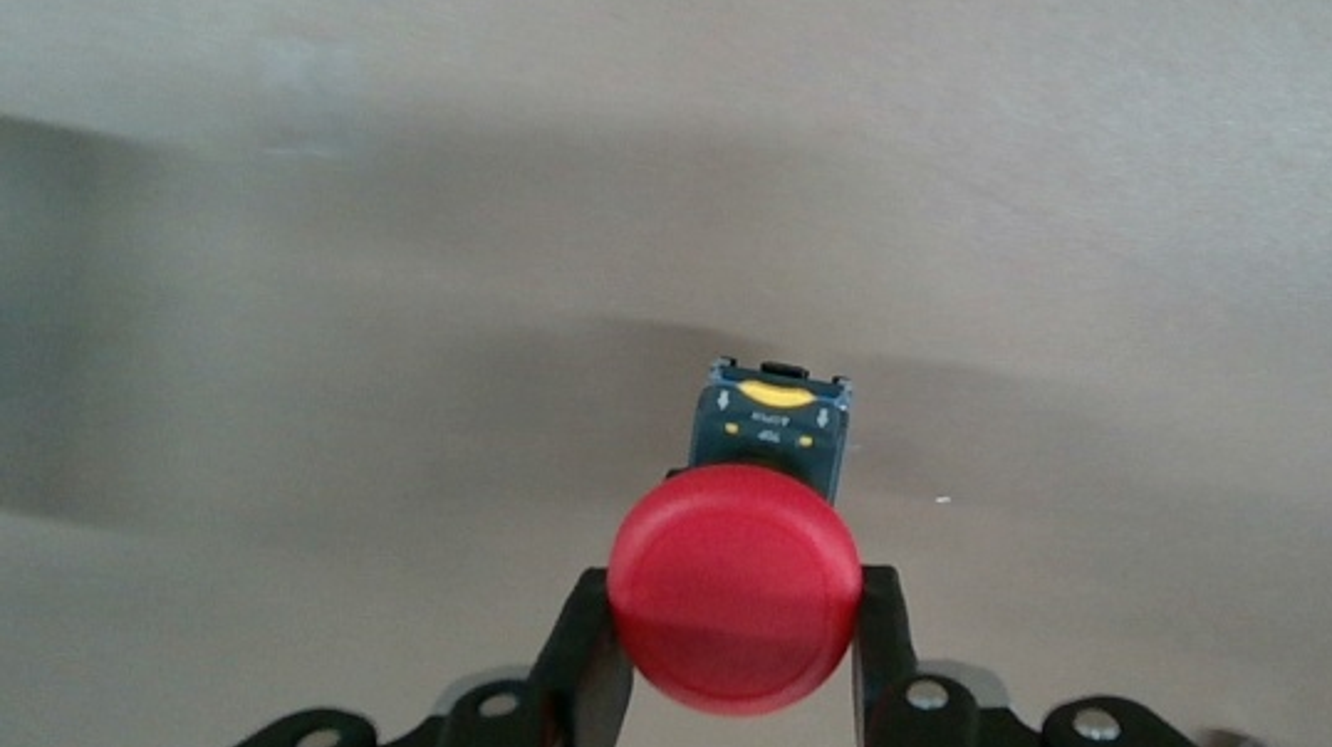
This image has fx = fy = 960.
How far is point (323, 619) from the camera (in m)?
0.271
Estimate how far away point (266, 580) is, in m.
0.270
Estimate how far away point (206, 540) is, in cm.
26.9
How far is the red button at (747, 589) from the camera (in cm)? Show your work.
Actual size: about 3.6 cm
Edge pixels: (610, 589), (860, 589)
Apparent size = 860 - 610 = 250 px
Distance from the camera = focal length * actual size / apparent size = 960 * 3.6 / 250 = 13.8 cm
